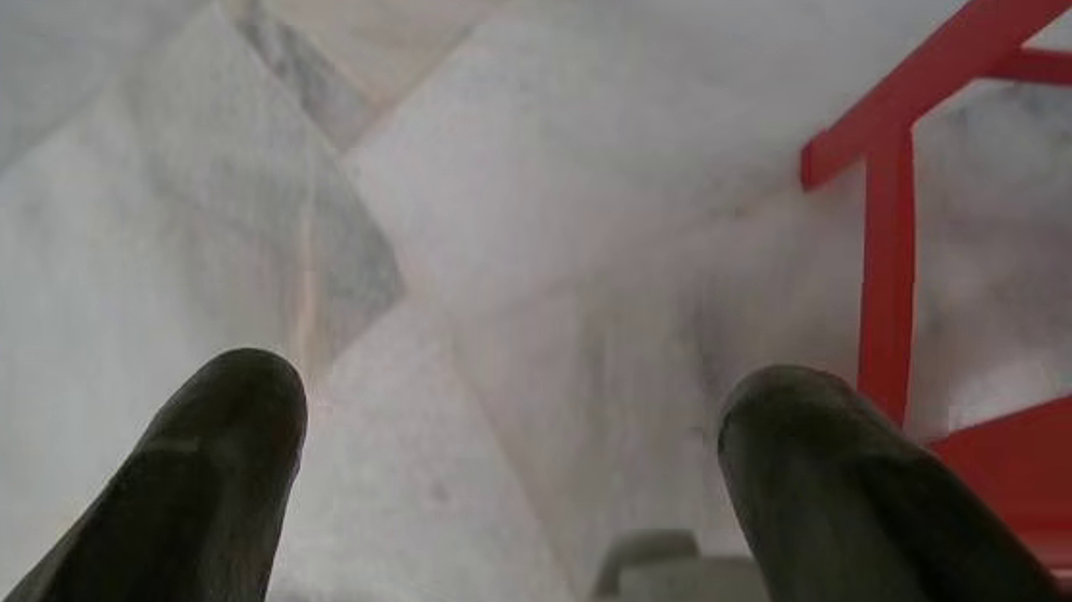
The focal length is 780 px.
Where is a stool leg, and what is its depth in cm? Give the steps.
Pixel: (886, 318)
Opposite edges: (864, 275), (912, 277)
Apparent span = √((912 − 864)² + (277 − 275)²) = 48 px
Actual span ≈ 2.9 cm
Distance from the camera = focal length × actual span ÷ apparent span = 780 × 2.9 ÷ 48 = 47.1 cm
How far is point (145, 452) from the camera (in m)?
0.075
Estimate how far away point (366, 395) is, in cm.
60.1
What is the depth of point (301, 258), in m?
0.630
